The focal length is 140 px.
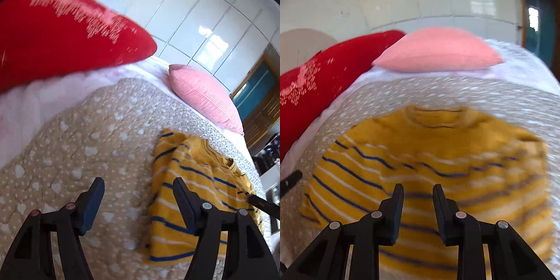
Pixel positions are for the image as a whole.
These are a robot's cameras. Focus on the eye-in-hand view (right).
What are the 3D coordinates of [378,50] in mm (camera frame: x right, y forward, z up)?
(-250, 717, 557)

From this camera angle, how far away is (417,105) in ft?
1.16

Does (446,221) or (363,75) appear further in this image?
(363,75)

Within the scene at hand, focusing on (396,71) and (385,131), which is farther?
(396,71)

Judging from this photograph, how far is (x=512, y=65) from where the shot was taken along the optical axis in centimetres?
49.0

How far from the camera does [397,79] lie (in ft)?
1.59

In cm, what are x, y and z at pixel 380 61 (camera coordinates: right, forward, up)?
(-14.7, 46.3, 30.2)

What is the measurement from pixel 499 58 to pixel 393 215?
0.50m

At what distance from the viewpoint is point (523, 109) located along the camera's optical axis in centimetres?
28.6

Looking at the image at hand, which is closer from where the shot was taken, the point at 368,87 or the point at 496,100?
the point at 496,100

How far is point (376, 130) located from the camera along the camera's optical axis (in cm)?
27.9

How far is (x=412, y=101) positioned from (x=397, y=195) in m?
0.31

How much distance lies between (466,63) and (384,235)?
1.680ft

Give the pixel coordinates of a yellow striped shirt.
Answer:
[431, 167]

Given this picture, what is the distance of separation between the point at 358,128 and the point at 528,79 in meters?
0.62

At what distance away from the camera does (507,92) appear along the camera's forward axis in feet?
1.12

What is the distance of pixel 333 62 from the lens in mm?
461

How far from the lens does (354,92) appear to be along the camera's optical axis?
19.56 inches
